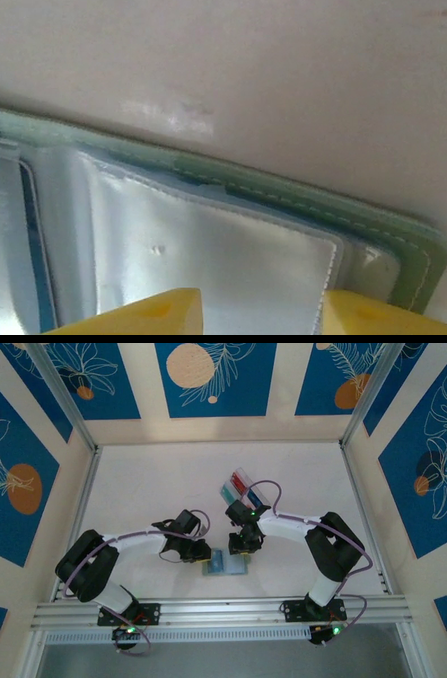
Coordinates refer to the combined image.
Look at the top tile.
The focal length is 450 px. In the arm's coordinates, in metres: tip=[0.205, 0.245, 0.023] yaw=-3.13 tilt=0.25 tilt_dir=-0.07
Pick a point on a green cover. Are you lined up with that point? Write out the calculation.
Green cover: pixel (393, 255)
Spot straight below the gripper: (270, 288)
Offset right in the picture ~ 0.026 m
Offset up in the picture ~ 0.013 m
Picture right, in the arm's axes = (cos(yaw), sin(yaw)) = (cos(-3.13), sin(-3.13)) = (-1.000, -0.012)
Picture up, in the arm's axes = (-sin(yaw), cos(yaw)) = (0.012, -1.000)
Move = offset right * picture right + offset up * picture up = 0.026 * (-1.000, -0.012) + 0.013 * (0.012, -1.000) = (-0.026, -0.013) m
New position = tip + move = (0.205, 0.245) + (-0.026, -0.013) = (0.179, 0.232) m
Length of the move = sqrt((-0.026)**2 + (-0.013)**2) = 0.029 m
Lined up (within 0.02 m)? 0.029 >= 0.02, so no
